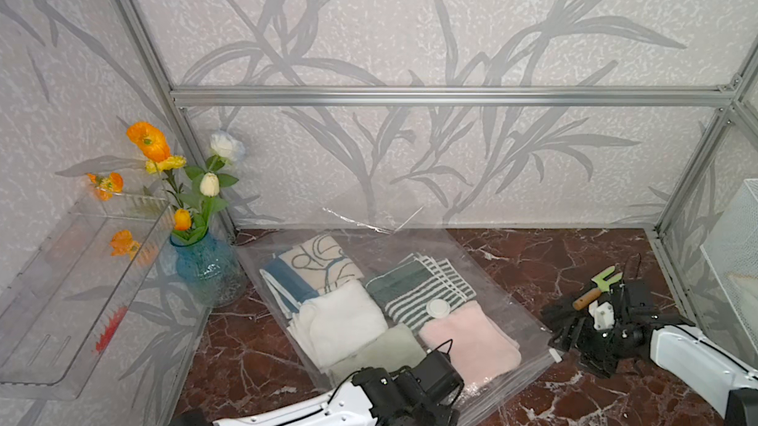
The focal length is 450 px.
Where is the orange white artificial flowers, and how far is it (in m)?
(204, 184), 0.902 m
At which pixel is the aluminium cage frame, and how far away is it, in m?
(725, 93), 0.952 m
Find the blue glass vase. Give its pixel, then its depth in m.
(209, 272), 0.991 m
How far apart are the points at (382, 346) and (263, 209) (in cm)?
54.7
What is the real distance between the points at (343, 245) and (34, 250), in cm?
62.5
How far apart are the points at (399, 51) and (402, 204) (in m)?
0.40
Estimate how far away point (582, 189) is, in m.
1.19
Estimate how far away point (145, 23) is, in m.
0.85
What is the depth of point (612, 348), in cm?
77.6
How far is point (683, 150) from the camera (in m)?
1.09
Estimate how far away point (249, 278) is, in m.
1.09
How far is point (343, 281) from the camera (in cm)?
106.9
